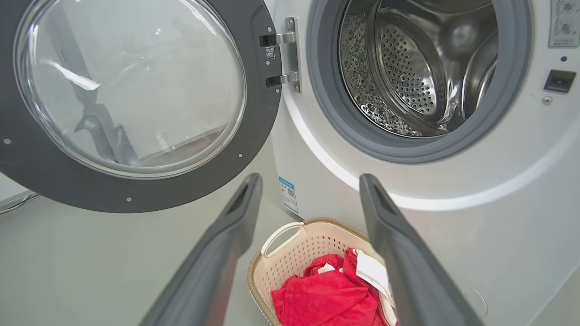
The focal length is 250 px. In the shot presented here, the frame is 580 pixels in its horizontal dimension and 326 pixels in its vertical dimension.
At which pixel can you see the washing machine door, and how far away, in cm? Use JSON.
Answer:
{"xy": [124, 82], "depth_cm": 31.8}

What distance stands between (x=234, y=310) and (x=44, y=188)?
0.390 meters

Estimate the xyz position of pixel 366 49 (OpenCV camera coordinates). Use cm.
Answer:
(21.0, -31.3, 67.4)

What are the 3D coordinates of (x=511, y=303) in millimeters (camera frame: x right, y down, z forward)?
(319, 204, 338)

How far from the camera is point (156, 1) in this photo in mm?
300

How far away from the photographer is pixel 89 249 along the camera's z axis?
705 millimetres

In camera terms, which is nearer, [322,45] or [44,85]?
[44,85]

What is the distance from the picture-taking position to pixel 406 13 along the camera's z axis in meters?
0.598

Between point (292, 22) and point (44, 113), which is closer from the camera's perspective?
point (44, 113)

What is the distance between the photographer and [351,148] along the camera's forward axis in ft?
1.526

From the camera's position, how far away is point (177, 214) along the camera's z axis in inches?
31.32

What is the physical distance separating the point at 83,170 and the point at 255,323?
1.318 feet

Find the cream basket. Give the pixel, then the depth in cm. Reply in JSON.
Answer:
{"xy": [291, 249], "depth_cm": 50.8}

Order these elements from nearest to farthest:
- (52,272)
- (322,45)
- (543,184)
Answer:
(543,184) → (322,45) → (52,272)

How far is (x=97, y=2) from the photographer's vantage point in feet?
0.911

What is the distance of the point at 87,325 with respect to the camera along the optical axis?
51.2 centimetres

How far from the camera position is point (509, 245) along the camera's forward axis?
1.002 feet

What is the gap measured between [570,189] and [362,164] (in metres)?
0.276

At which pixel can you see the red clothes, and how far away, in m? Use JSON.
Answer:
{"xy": [327, 300], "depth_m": 0.433}

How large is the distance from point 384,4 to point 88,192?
743mm
